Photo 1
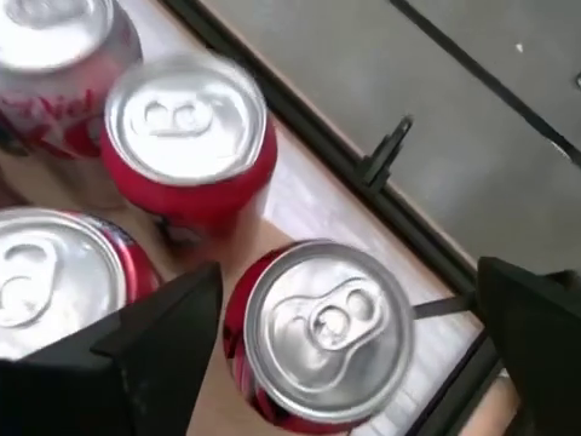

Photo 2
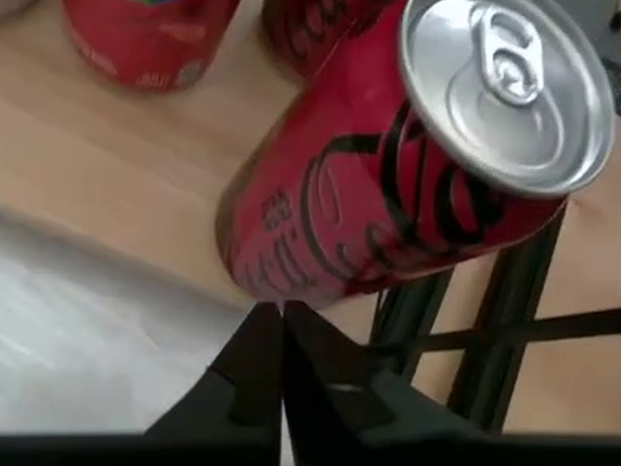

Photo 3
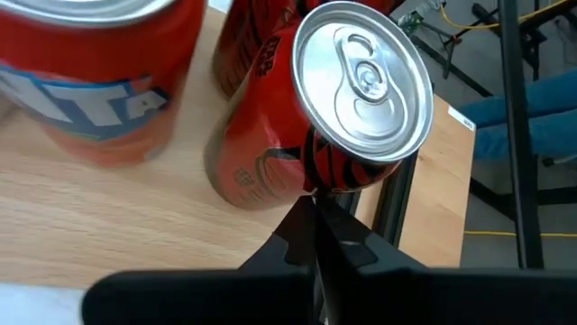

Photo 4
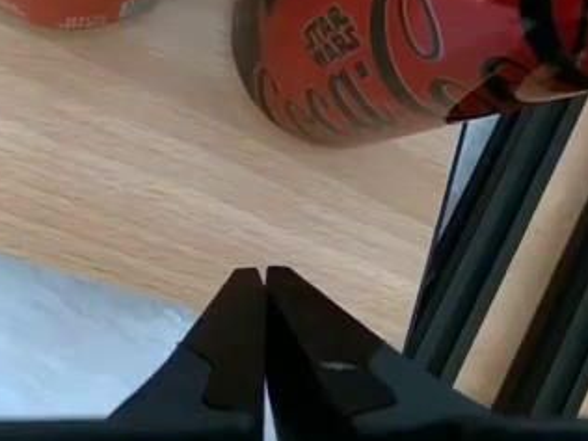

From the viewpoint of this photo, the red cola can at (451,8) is 4 inches away.
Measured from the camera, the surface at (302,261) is 7 inches away.
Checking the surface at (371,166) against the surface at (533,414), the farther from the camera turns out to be the surface at (533,414).
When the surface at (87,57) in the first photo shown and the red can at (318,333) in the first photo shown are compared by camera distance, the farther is the surface at (87,57) in the first photo shown.
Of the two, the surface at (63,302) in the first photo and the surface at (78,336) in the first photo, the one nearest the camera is the surface at (78,336) in the first photo.
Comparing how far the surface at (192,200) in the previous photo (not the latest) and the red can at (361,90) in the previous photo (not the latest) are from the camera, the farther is the surface at (192,200) in the previous photo (not the latest).
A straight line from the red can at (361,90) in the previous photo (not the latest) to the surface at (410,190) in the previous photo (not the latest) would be 10 inches long.
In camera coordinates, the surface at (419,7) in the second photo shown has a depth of 4 inches.
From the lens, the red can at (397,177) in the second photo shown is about 5 inches away.
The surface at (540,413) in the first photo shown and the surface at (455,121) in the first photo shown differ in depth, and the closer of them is the surface at (540,413) in the first photo shown.
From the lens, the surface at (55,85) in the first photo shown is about 6 inches away.
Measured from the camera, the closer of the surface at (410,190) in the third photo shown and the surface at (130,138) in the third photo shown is the surface at (130,138) in the third photo shown.
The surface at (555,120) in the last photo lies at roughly 11 inches from the camera.
